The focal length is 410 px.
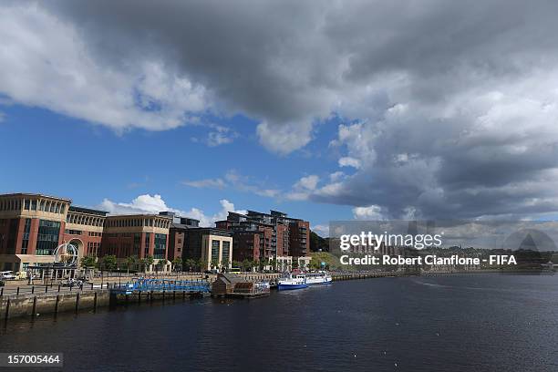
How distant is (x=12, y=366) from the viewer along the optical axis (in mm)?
43906

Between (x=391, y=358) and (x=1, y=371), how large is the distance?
147ft

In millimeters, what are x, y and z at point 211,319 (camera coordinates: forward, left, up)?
(78750, 13175, -25907)

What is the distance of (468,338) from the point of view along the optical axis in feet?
218

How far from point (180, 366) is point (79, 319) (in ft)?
113

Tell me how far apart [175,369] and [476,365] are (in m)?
36.7

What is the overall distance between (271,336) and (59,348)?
97.6ft

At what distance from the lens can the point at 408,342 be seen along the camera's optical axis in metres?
62.5

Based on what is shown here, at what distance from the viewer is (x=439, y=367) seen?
49031 millimetres

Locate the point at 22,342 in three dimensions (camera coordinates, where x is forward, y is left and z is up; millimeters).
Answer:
(52250, 33029, -20122)

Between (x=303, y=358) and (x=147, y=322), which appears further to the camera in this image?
(x=147, y=322)

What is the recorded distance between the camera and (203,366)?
154ft

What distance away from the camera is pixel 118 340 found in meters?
57.0

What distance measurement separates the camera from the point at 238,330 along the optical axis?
68375 mm

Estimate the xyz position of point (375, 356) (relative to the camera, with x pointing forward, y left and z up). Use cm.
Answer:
(5409, -1282, -2265)

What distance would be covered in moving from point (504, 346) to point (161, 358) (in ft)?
164

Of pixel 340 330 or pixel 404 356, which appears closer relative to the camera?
pixel 404 356

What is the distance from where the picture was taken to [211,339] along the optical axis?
200 ft

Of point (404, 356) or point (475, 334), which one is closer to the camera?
point (404, 356)

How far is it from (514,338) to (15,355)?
239 feet

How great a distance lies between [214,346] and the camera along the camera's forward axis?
5697 cm
